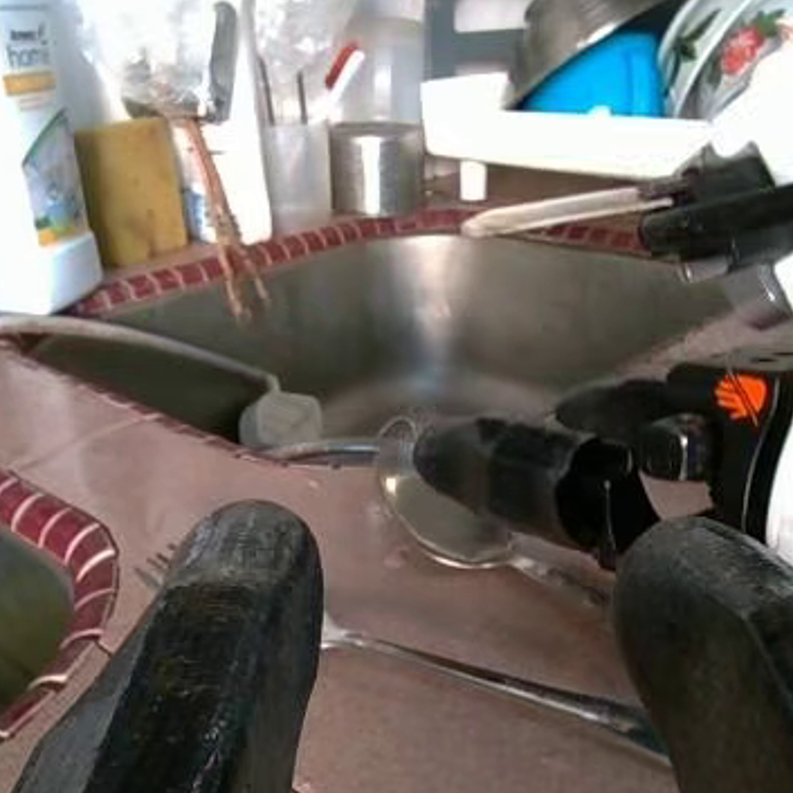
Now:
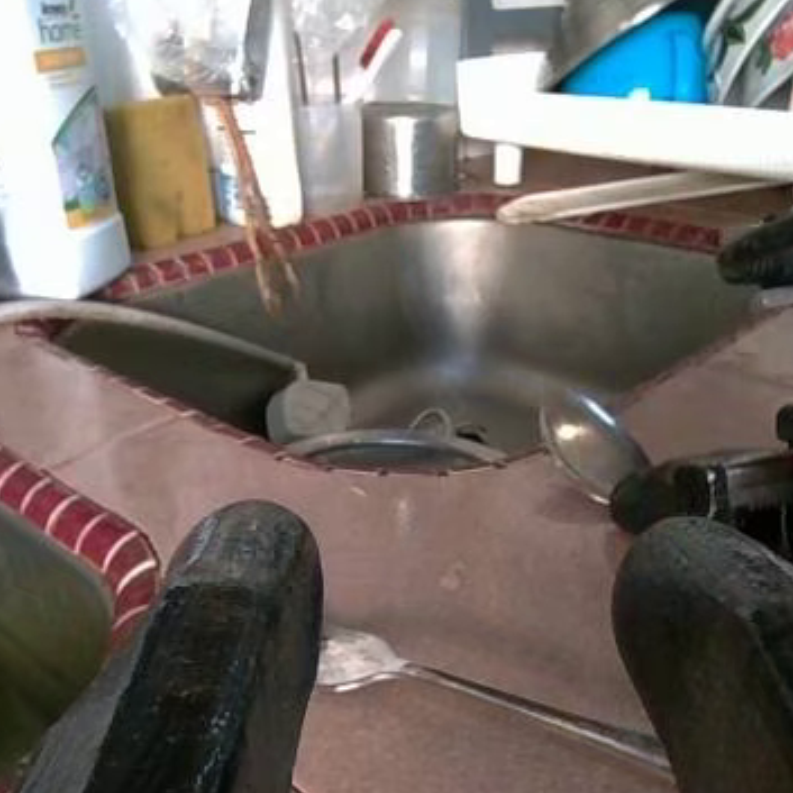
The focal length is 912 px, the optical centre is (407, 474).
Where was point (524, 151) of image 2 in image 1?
[489, 168]
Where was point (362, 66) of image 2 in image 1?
[327, 87]
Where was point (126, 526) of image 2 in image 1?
[89, 520]
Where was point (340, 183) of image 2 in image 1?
[308, 200]
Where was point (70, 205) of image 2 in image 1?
[41, 223]
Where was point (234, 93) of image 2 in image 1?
[201, 114]
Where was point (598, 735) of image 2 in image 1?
[525, 694]
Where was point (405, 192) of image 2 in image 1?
[373, 208]
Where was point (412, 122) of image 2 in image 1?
[378, 141]
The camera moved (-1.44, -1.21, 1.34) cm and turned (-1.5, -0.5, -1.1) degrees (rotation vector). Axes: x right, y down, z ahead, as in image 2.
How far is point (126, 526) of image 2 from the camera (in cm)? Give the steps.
Match in image 1: (89, 520)
Lens distortion: small
With the camera's turn undone = (89, 520) rotated by (1.5, 0.5, 1.1) degrees = (98, 490)
Disparity in y = 490 - 526 = -36 px
Pixels from centre = 490 - 474 = 16 px
Depth = (focal length × move down - pixels from centre × move ahead) / disparity = (912 × (-1.21) - 16 × 1.34) / (-36) = (-1103.52 - 21.44) / (-36) = -1124.96 / (-36) = 31.2 cm
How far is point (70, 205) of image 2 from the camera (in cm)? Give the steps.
Match in image 1: (41, 223)
Lens distortion: small
With the camera's turn undone = (41, 223) rotated by (1.5, 0.5, 1.1) degrees = (53, 191)
Disparity in x = 53 - 70 = -17 px
Pixels from centre = 53 - 407 = -354 px
Depth = (focal length × move right - pixels from centre × move ahead) / disparity = (912 × (-1.44) - (-354) × 1.34) / (-17) = (-1313.28 - (-474.36)) / (-17) = -838.92 / (-17) = 49.3 cm
